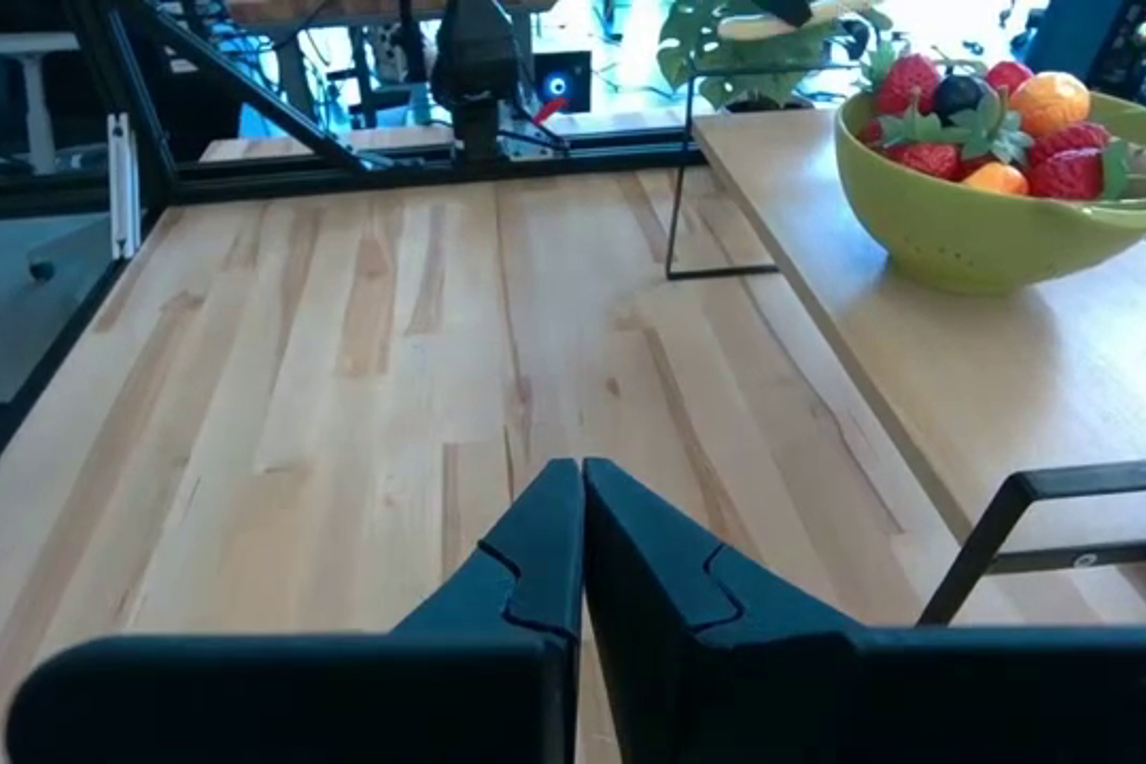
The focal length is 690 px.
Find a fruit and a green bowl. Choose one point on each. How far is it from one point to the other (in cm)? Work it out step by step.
Fruit: pixel (1051, 102), depth ≈ 28.9 cm
Green bowl: pixel (981, 242), depth ≈ 28.6 cm
Offset in the image plane ≈ 6.8 cm
Depth offset = 28.9 - 28.6 = 0.3 cm
Distance = √(offset in the image plane² + depth offset²) = √(6.8² + 0.3²) = 6.8 cm
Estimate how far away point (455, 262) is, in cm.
65.7
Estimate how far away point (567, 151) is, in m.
0.794
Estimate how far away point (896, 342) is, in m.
0.318
